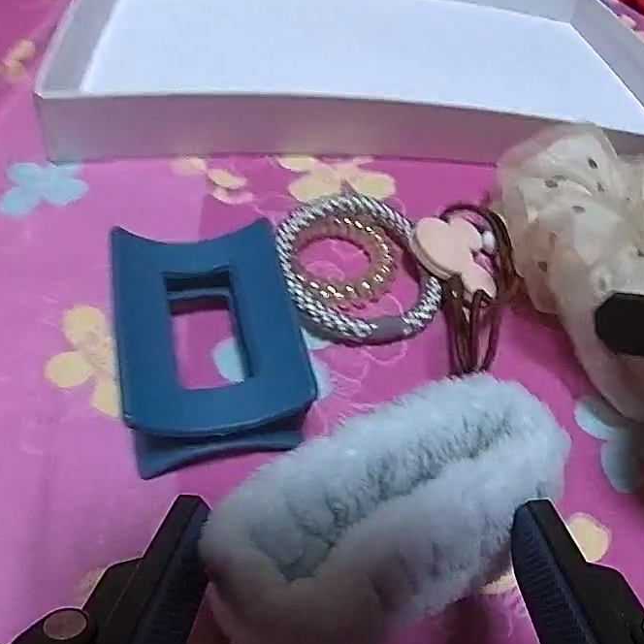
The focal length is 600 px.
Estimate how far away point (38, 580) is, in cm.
12.8
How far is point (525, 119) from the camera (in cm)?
22.6
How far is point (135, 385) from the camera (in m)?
0.131
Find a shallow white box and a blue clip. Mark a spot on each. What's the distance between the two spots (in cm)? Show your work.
Shallow white box: at (193, 43), depth ≈ 27.4 cm
Blue clip: at (177, 423), depth ≈ 13.4 cm
Gap in the image plane ≈ 19.0 cm
Depth gap = 27.4 - 13.4 = 14.0 cm
Straight-line distance = √(gap in the image plane² + depth gap²) = √(19.0² + 14.0²) = 23.6 cm
